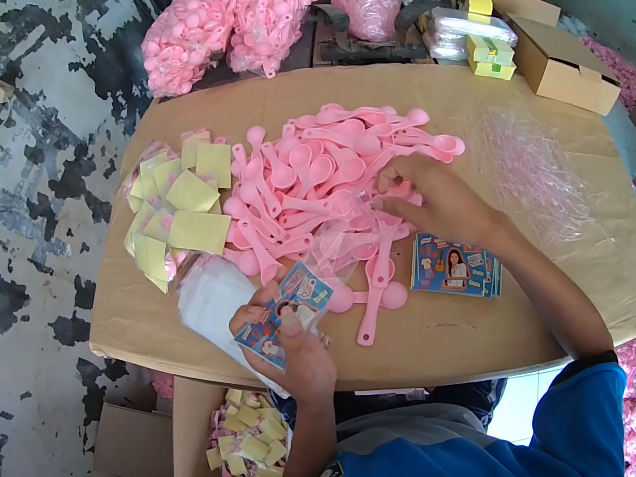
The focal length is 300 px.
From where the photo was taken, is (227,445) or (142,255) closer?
(142,255)

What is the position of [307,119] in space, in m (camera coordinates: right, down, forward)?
(-0.016, -0.201, 0.470)

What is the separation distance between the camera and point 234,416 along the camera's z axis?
2.794 feet

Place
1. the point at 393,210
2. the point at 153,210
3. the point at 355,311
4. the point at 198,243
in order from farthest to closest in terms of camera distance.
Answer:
the point at 153,210 → the point at 198,243 → the point at 355,311 → the point at 393,210

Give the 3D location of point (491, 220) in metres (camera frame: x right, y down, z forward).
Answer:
(0.175, -0.018, 0.259)

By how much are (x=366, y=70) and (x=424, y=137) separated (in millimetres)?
234

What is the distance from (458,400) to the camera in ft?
1.707

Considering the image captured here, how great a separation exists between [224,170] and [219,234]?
0.130 meters

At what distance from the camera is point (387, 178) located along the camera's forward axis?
0.308 meters

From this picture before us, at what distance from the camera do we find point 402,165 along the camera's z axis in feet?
0.935

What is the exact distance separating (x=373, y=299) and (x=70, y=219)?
3.348 ft

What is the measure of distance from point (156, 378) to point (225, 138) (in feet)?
3.598

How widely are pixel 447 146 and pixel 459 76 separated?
249 millimetres

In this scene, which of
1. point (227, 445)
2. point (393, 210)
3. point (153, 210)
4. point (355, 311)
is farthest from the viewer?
point (227, 445)

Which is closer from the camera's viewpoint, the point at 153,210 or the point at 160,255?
the point at 160,255

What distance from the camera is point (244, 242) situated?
40.4cm

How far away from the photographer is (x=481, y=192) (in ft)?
1.285

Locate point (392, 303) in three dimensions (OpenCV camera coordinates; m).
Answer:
(0.093, 0.079, 0.351)

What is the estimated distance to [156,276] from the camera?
0.404 meters

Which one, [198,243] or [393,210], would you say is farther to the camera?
[198,243]

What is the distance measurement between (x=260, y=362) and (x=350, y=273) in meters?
0.168

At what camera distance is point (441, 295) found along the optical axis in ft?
1.132

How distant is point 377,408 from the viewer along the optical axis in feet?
1.796
